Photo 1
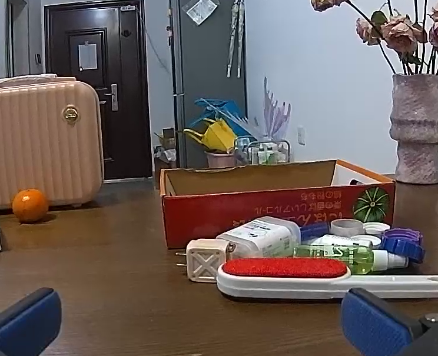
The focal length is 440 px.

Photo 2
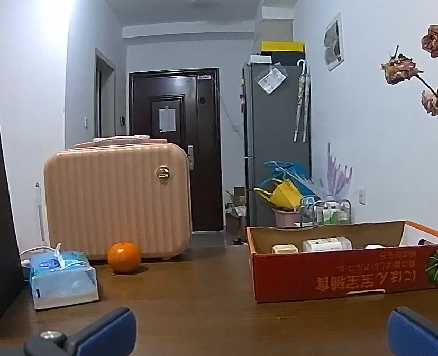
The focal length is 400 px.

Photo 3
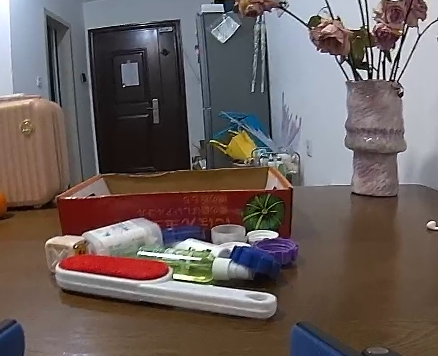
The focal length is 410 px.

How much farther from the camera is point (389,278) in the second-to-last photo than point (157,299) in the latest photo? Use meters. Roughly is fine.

0.16

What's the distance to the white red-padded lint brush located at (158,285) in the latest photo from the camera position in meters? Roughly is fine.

0.36

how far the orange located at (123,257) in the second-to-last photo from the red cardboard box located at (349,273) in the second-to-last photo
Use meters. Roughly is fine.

0.40

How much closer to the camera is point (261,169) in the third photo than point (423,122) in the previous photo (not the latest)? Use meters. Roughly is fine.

0.69

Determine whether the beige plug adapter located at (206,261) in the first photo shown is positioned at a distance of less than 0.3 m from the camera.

No

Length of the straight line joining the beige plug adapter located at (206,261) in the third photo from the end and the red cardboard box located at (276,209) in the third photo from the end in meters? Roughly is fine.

0.15

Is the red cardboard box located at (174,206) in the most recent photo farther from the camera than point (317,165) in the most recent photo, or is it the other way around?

point (317,165) in the most recent photo

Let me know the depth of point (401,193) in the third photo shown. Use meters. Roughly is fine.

0.86

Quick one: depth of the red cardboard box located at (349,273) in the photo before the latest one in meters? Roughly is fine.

0.52

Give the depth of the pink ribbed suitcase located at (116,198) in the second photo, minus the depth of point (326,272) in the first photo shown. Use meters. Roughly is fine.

0.37

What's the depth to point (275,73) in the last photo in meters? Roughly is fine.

3.04

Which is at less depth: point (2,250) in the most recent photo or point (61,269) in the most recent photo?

point (61,269) in the most recent photo

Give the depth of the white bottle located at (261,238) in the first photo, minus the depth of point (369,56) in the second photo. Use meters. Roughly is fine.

-1.49

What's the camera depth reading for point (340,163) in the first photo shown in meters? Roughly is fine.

0.79

